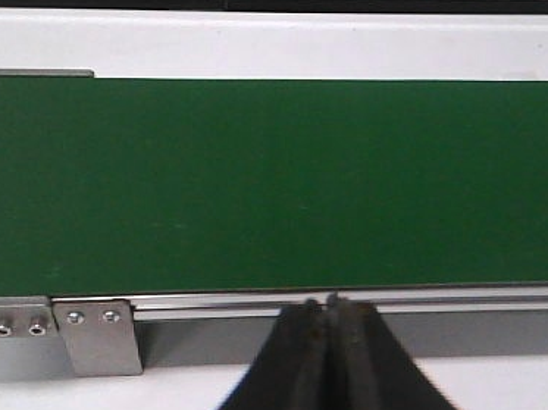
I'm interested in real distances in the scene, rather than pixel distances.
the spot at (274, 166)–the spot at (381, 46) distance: 22.2 centimetres
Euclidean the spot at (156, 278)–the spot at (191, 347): 7.1 centimetres
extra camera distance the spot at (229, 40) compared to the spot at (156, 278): 22.3 centimetres
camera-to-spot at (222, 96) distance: 41.9 centimetres
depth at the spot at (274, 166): 38.5 centimetres
